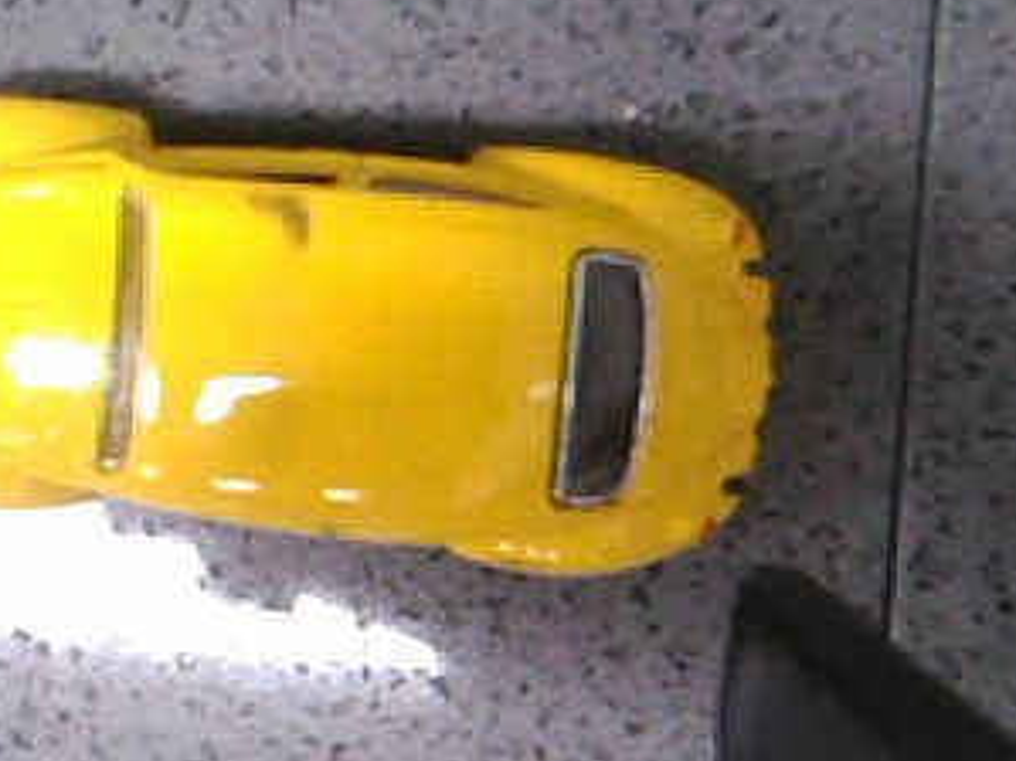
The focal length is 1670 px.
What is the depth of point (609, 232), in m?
0.175
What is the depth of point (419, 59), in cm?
20.5
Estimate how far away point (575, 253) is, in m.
0.172
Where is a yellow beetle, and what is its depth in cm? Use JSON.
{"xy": [494, 358], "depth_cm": 16.9}
